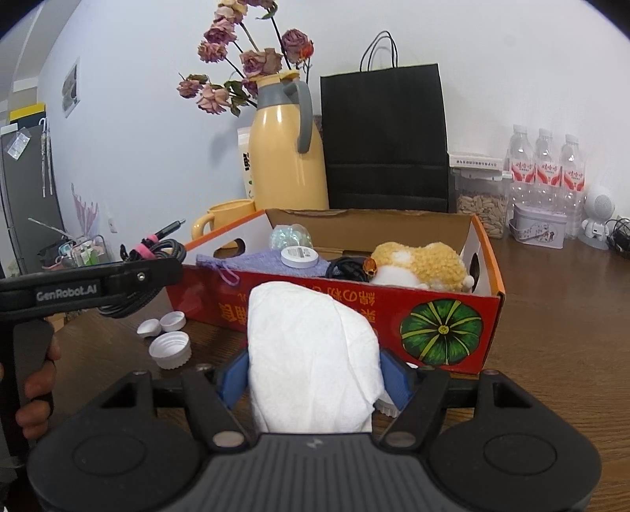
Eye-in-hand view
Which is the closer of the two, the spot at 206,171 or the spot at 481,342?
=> The spot at 481,342 is the nearer one.
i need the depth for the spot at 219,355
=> Depth: 25.1 cm.
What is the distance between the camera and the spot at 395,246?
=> I'd estimate 28.4 cm.
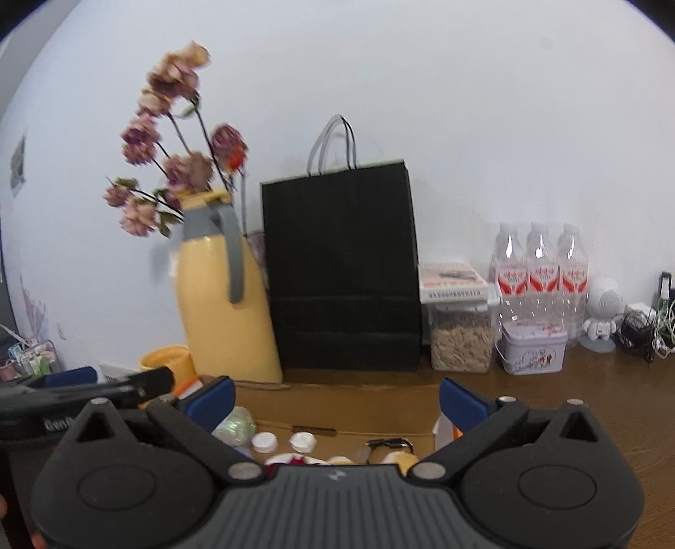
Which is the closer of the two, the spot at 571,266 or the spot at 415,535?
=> The spot at 415,535 is the nearer one.
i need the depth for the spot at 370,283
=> Depth: 48.4 cm.
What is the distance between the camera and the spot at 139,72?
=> I'd estimate 60.0 cm.
